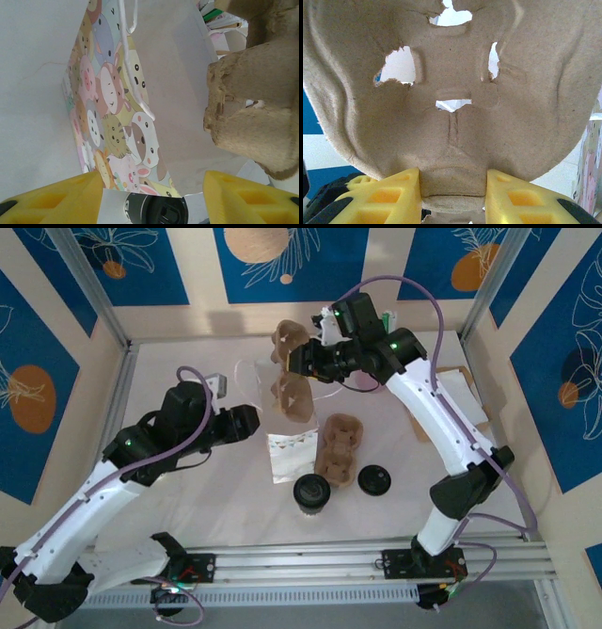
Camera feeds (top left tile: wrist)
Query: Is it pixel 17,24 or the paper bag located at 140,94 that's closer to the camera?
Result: The nearer one is the paper bag located at 140,94.
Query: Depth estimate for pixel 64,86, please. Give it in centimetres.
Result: 35.2 centimetres from the camera.
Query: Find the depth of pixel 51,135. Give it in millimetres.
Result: About 339 millimetres from the camera.
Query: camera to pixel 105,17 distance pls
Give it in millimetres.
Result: It's about 165 millimetres away.
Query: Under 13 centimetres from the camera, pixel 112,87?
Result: Nope.
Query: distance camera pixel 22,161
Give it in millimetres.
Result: Approximately 305 millimetres.
